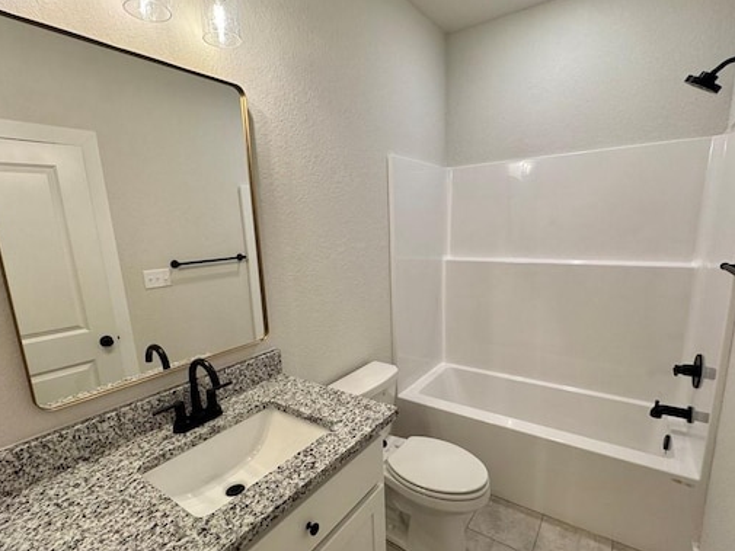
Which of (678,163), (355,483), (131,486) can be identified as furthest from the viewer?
(678,163)

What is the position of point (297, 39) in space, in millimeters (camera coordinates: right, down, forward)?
(-269, -899, 1515)

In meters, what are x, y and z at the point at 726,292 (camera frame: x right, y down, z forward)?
(1.28, 0.07, 1.36)

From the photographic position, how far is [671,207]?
6.53ft

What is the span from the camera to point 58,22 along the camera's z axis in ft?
3.03

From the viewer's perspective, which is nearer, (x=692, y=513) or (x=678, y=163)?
(x=692, y=513)

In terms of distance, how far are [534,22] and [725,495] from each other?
95.6 inches

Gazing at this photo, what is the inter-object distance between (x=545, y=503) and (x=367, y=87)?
224cm

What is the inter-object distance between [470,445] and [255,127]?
6.03 feet

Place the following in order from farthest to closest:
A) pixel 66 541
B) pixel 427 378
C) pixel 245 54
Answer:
pixel 427 378
pixel 245 54
pixel 66 541

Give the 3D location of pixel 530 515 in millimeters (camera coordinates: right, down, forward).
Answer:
(831, 1230, 1860)

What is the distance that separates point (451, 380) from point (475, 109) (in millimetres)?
1808

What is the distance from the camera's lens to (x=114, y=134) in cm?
104

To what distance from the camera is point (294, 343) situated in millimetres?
1542

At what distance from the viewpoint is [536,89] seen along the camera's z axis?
2314 millimetres

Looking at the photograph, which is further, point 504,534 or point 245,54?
point 504,534

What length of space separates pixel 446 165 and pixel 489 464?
1909 millimetres

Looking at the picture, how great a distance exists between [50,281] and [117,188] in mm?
299

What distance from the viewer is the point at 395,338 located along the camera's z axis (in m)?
2.18

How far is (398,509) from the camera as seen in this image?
5.80 feet

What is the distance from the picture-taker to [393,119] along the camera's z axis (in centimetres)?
209

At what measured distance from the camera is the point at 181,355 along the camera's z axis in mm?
1177

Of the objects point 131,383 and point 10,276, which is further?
point 131,383
